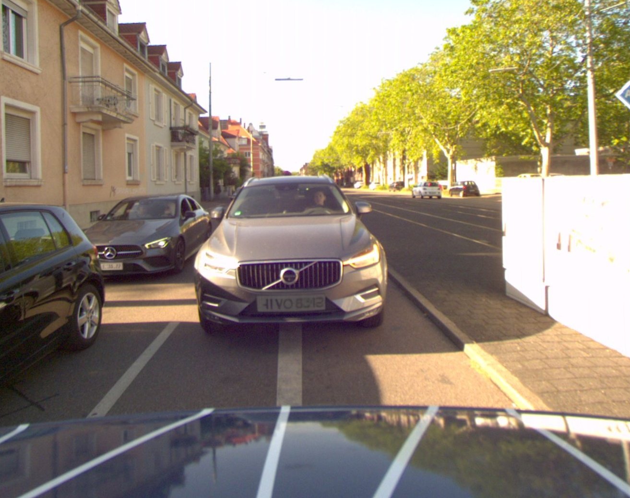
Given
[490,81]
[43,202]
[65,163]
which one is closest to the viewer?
[43,202]

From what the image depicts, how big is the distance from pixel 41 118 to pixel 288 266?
1177cm

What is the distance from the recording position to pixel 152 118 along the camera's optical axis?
2175 centimetres

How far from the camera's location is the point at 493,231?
12870mm

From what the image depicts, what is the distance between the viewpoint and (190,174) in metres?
30.4

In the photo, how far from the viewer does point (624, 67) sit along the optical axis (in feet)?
90.4

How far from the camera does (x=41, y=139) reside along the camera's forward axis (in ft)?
39.3

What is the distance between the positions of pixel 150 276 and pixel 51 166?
8163 mm

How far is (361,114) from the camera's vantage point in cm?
7215

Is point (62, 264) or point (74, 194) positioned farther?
point (74, 194)

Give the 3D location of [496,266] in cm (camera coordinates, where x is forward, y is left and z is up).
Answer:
(790, -311, -27)

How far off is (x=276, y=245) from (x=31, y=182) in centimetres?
1090

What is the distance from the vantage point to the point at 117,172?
57.6 feet

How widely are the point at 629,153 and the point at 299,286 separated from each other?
4819cm

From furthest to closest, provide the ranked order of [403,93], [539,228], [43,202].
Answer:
1. [403,93]
2. [43,202]
3. [539,228]

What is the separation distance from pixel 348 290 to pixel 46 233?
2.87 metres

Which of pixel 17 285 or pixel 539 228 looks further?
pixel 539 228

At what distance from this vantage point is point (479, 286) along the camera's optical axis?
652 centimetres

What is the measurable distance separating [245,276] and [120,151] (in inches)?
649

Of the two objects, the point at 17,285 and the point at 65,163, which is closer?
the point at 17,285

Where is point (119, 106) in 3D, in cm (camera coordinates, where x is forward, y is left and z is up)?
(1512, 725, 521)

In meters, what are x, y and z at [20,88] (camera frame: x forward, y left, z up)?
(10.80, 7.96, 4.28)

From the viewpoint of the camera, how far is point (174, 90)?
2433 cm
